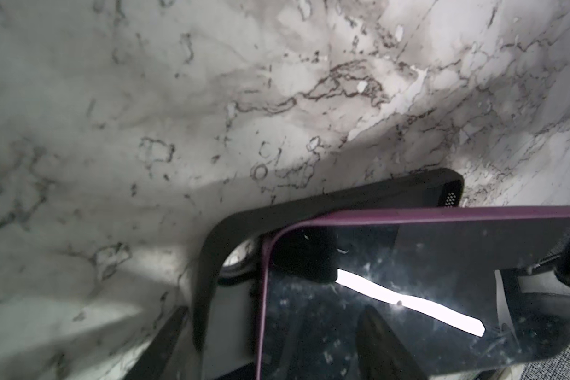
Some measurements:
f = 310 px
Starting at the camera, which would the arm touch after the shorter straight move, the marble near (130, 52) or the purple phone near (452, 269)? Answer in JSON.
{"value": "the marble"}
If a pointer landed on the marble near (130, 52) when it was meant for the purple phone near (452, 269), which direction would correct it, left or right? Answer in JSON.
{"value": "right"}
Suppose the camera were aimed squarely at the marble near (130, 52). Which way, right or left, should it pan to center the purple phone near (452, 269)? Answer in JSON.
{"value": "right"}
